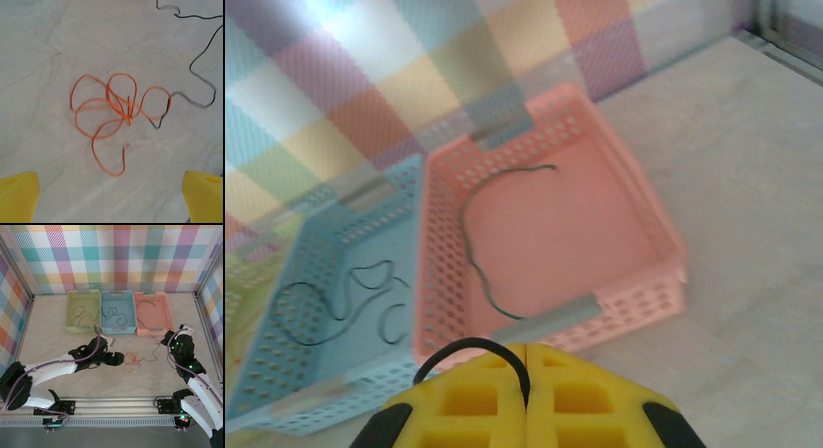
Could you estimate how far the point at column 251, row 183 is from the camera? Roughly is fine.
Somewhere near 58 cm.

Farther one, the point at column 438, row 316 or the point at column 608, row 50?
Looks like the point at column 608, row 50.

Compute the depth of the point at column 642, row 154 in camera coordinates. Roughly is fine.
The camera is 42 cm from the point at column 642, row 154.

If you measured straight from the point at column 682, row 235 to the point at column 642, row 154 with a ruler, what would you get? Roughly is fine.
It comes to 13 cm.

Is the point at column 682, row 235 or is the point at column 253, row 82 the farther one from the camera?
The more distant is the point at column 253, row 82.

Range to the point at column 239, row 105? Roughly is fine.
50 cm.

